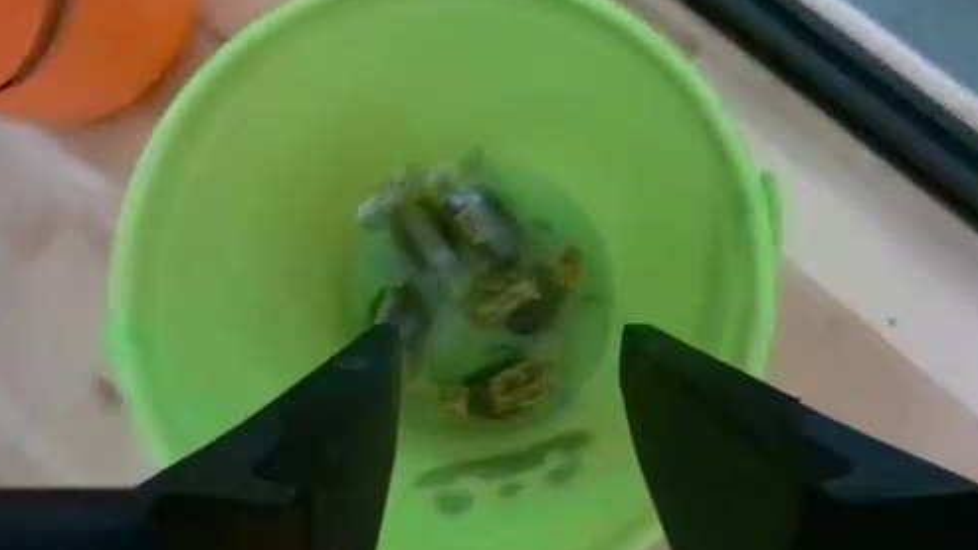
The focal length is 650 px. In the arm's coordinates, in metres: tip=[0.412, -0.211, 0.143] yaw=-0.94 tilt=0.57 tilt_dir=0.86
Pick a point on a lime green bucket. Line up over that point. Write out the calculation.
Lime green bucket: pixel (432, 62)
Where the gripper would land: (546, 371)
Offset right in the image ≈ -0.027 m
Offset up in the image ≈ 0.083 m
Image right, in the arm's axes = (cos(yaw), sin(yaw)) = (cos(-0.94), sin(-0.94)) = (0.590, -0.808)
Image up, in the arm's axes = (-sin(yaw), cos(yaw)) = (0.808, 0.590)
Move = offset right * image right + offset up * image up = -0.027 * (0.590, -0.808) + 0.083 * (0.808, 0.590) = (0.051, 0.071) m
New position = tip + move = (0.412, -0.211) + (0.051, 0.071) = (0.463, -0.140) m
Length of the move = sqrt(0.051^2 + 0.071^2) = 0.087 m
Lined up before moving (within 0.02 m)? 0.087 >= 0.02, so no
